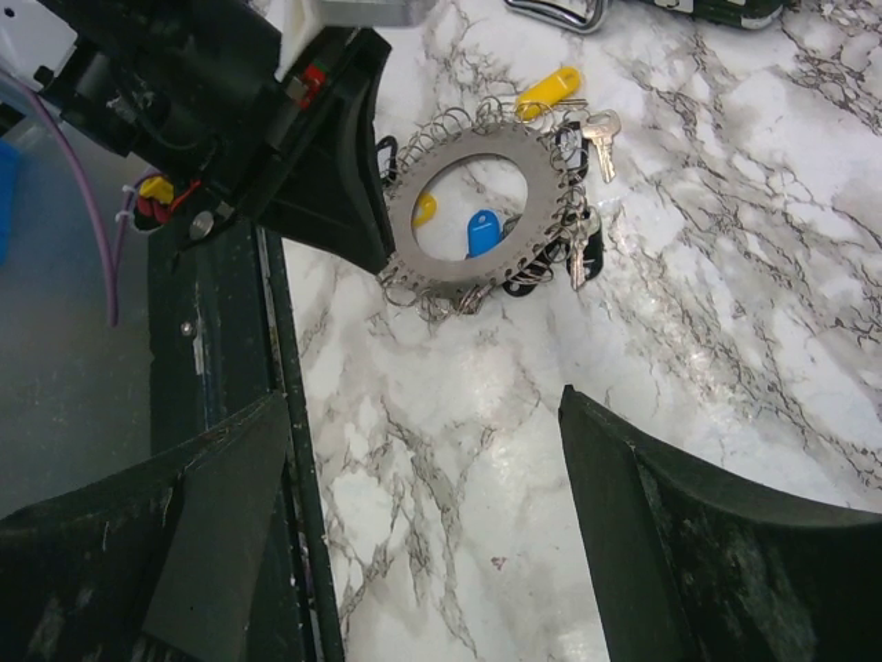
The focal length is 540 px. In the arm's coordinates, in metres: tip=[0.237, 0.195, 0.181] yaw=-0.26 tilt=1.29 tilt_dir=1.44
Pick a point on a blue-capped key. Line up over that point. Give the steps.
Blue-capped key: pixel (485, 231)
Where the gripper would land: (561, 479)
Gap right in the image ≈ -0.033 m
Gap up in the image ≈ 0.161 m
Image right, in the arm's axes = (cos(yaw), sin(yaw)) = (cos(-0.26), sin(-0.26)) = (0.966, -0.257)
Image up, in the arm's axes = (-sin(yaw), cos(yaw)) = (0.257, 0.966)
Move = gap right * image right + gap up * image up = -0.033 * (0.966, -0.257) + 0.161 * (0.257, 0.966) = (0.009, 0.164) m
New position = tip + move = (0.237, 0.195) + (0.009, 0.164) = (0.246, 0.359) m
Length of the move = sqrt(0.009^2 + 0.164^2) = 0.164 m
Already lined up (within 0.02 m)? 0.164 >= 0.02, so no
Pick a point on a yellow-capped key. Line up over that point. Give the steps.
Yellow-capped key: pixel (565, 82)
Where the gripper would land: (561, 479)
Gap right in the image ≈ 0.030 m
Gap up in the image ≈ 0.265 m
Image right, in the arm's axes = (cos(yaw), sin(yaw)) = (cos(-0.26), sin(-0.26)) = (0.966, -0.257)
Image up, in the arm's axes = (-sin(yaw), cos(yaw)) = (0.257, 0.966)
Move = gap right * image right + gap up * image up = 0.030 * (0.966, -0.257) + 0.265 * (0.257, 0.966) = (0.097, 0.248) m
New position = tip + move = (0.237, 0.195) + (0.097, 0.248) = (0.334, 0.443) m
Length of the move = sqrt(0.097^2 + 0.248^2) = 0.266 m
Already lined up (within 0.02 m)? 0.266 >= 0.02, so no
